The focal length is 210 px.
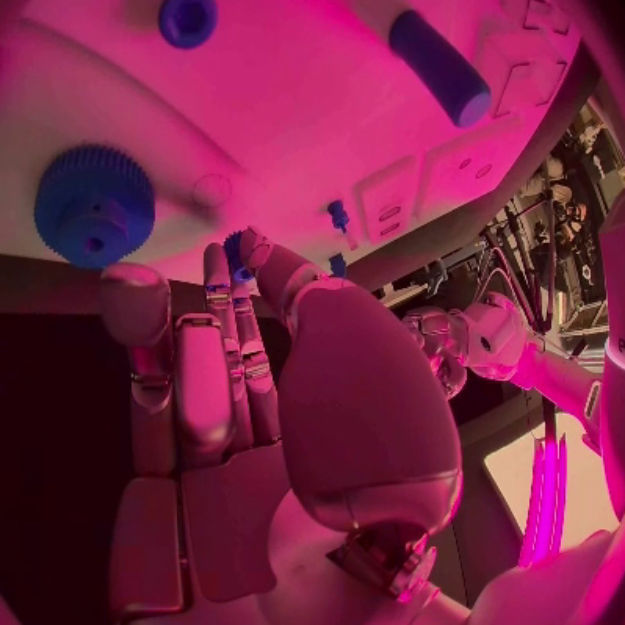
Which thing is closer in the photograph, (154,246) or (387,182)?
(154,246)

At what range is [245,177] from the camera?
103 mm

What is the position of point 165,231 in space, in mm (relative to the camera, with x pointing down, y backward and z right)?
(-41, -106, -89)

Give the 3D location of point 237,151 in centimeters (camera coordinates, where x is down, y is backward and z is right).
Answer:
(-5.7, -7.8, -3.1)

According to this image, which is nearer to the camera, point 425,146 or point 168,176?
point 168,176

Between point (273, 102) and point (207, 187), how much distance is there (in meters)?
0.053

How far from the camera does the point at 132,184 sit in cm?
6.0

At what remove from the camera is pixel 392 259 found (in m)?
0.390

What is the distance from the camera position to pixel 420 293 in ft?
4.960

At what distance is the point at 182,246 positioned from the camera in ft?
0.417

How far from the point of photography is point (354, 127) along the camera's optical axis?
9.0 cm

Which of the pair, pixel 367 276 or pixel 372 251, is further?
pixel 367 276

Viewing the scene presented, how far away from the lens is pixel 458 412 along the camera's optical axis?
2403mm

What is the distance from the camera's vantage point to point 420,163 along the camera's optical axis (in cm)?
14.2

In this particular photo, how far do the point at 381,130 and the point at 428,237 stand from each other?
291mm

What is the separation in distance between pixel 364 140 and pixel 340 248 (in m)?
0.142

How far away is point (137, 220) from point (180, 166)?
0.094 feet
